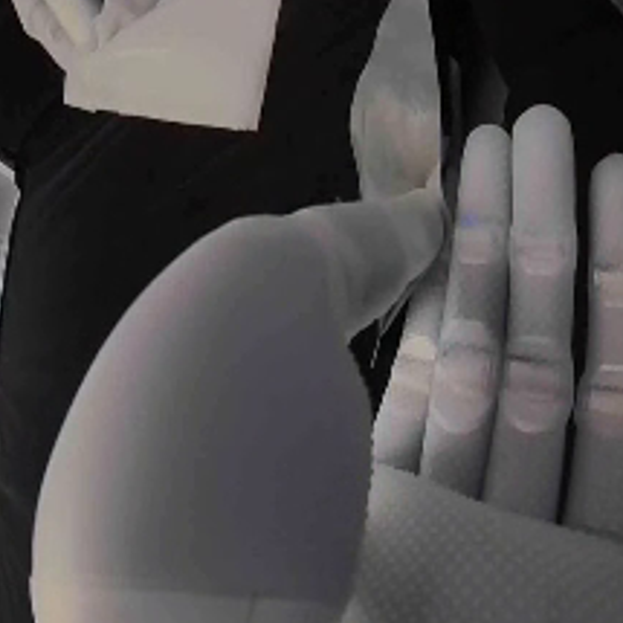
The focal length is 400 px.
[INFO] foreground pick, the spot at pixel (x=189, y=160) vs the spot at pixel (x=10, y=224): the spot at pixel (x=189, y=160)
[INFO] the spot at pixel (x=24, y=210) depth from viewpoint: 120.7cm
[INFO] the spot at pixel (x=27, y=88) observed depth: 106.1cm
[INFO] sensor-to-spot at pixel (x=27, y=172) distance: 127.2cm
